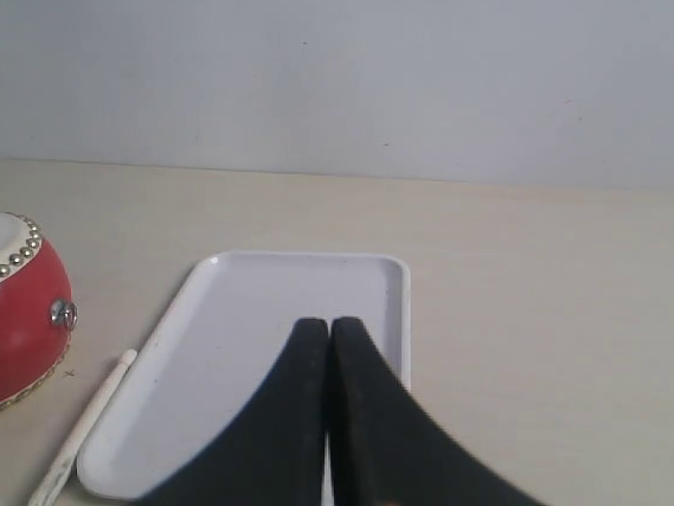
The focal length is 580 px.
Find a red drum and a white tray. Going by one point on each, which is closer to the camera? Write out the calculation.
Red drum: pixel (11, 303), depth ~ 37.6 cm
White tray: pixel (218, 339), depth ~ 45.3 cm
Depths: 37.6 < 45.3
Answer: red drum
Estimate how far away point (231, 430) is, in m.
0.076
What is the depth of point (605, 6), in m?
0.558
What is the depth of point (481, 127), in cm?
65.0
